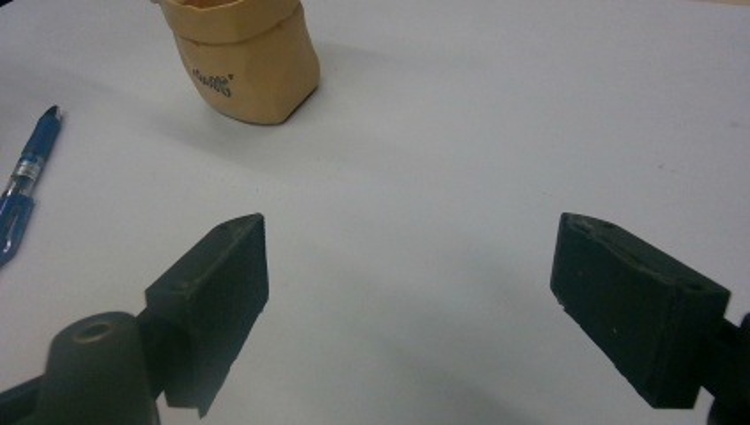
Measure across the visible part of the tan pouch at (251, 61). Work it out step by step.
Physical size ≈ 7.9 cm
Edges: (183, 61), (317, 61)
Size in pixels = 317 - 183 = 134 px
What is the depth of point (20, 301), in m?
0.19
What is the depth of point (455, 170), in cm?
20.5
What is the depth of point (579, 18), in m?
0.27
